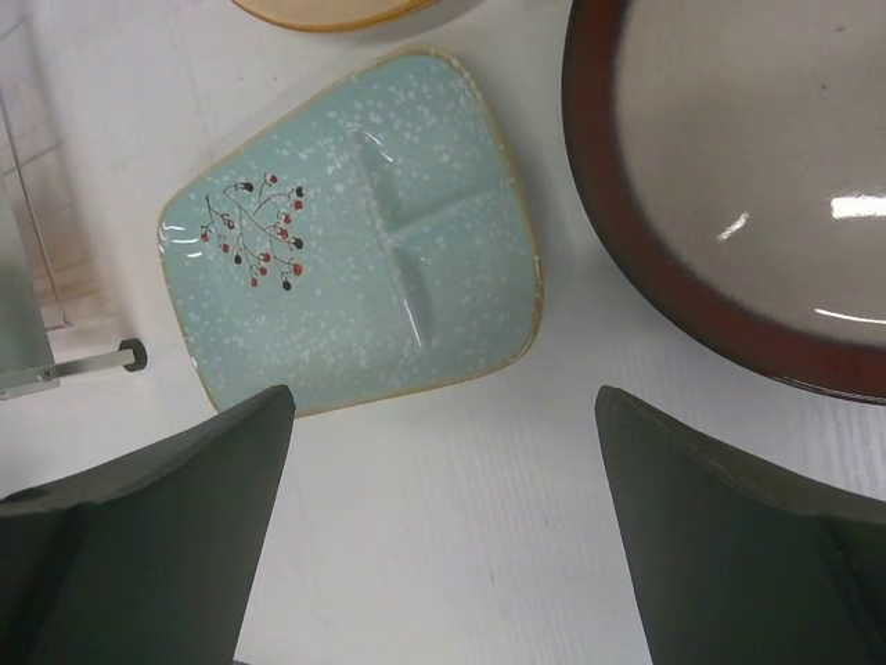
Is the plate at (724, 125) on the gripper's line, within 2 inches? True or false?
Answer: False.
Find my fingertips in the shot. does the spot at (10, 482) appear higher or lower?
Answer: The spot at (10, 482) is lower in the shot.
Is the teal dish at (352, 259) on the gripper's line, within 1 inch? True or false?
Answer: False.
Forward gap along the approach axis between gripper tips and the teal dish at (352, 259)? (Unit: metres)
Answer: Around 0.116 metres to go.
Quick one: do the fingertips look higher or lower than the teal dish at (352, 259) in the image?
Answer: The fingertips are lower in the image.
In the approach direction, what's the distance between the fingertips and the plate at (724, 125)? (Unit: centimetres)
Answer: The plate at (724, 125) is 8.7 centimetres ahead.
